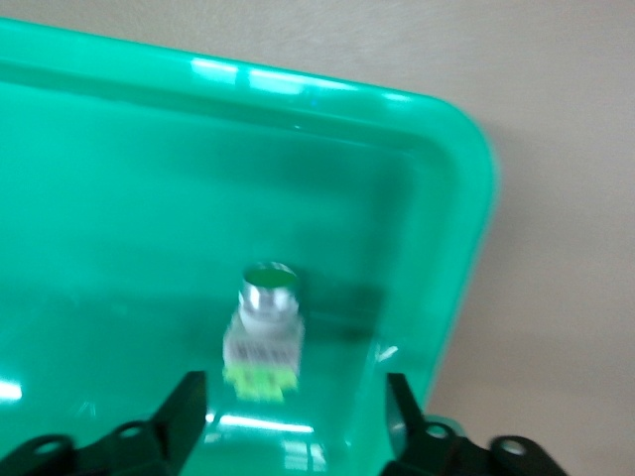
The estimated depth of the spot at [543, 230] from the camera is 0.20 metres.
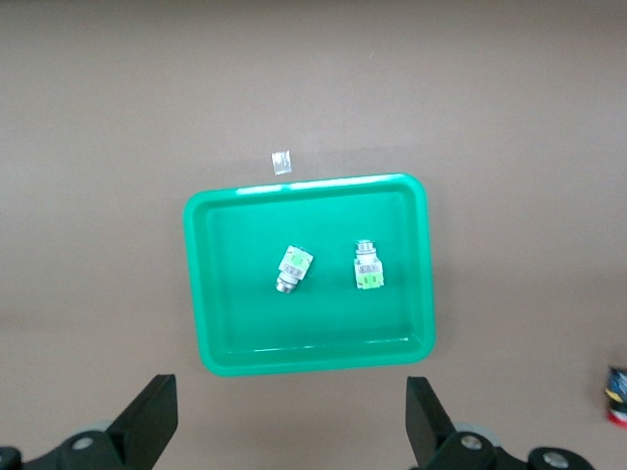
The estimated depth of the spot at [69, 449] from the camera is 0.10 metres.
